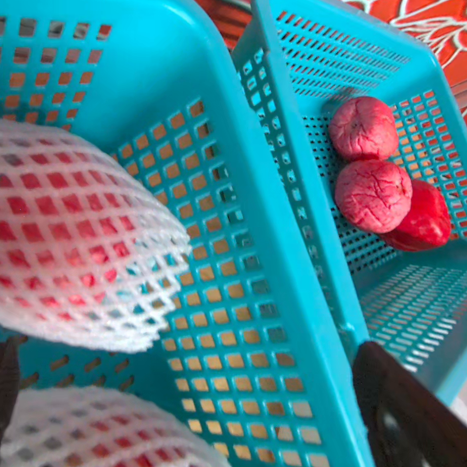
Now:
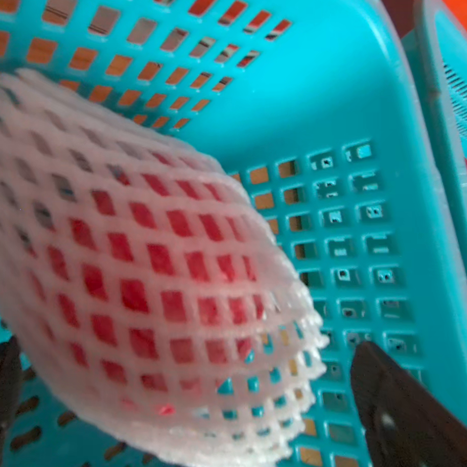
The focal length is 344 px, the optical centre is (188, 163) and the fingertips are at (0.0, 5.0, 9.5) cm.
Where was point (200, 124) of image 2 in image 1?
[86, 110]
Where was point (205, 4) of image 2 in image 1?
[30, 28]
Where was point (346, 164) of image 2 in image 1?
[190, 119]
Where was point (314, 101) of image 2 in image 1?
[162, 76]
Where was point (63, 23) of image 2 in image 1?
out of view
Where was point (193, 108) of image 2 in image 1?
[74, 100]
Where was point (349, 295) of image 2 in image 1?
[228, 208]
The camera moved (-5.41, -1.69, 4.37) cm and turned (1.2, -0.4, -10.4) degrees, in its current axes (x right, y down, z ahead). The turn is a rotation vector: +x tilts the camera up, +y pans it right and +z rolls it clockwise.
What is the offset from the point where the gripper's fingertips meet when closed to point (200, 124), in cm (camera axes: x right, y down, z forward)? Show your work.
Same point in image 1: (86, 110)
Lens distortion: small
Without the rotation = (86, 110) rotated by (-1.2, 0.4, 10.4) degrees = (99, 100)
Parallax in x = 99 − 200 = -101 px
Pixels from centre = 99 − 188 = -89 px
Depth = (focal length × move right − pixels from centre × move ahead) ÷ parallax = (344 × (-5.41) − (-89) × 4.37) ÷ (-101) = (-1861.04 − (-388.93)) ÷ (-101) = -1472.11 ÷ (-101) = 14.6 cm
Right of the camera = (x − centre x) × depth ÷ focal length = (200 − 188) × 14.6 ÷ 344 = 0.5 cm
Down from the camera = (y − centre y) × depth ÷ focal length = (124 − 163) × 14.6 ÷ 344 = -1.7 cm
Offset = (right, down, depth) − fingertips = (0.5, -1.7, 14.6) − (0.0, 5.0, 9.5) = (0.5, -6.7, 5.1) cm
If I closed now, would that point be between the fingertips? no
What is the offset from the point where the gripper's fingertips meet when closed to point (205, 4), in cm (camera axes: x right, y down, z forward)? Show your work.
Same point in image 1: (30, 28)
Lens distortion: small
Without the rotation = (30, 28) rotated by (-1.2, 0.4, 10.4) degrees = (60, 11)
Parallax in x = 60 − 205 = -145 px
Pixels from centre = 60 − 188 = -128 px
Depth = (focal length × move right − pixels from centre × move ahead) ÷ parallax = (344 × (-5.41) − (-128) × 4.37) ÷ (-145) = (-1861.04 − (-559.36)) ÷ (-145) = -1301.68 ÷ (-145) = 9.0 cm
Right of the camera ≈ 0.4 cm
Down from the camera ≈ -3.9 cm
Offset = (right, down, depth) − fingertips = (0.4, -3.9, 9.0) − (0.0, 5.0, 9.5) = (0.4, -8.9, -0.5) cm
If I closed now, would that point be between the fingertips? no
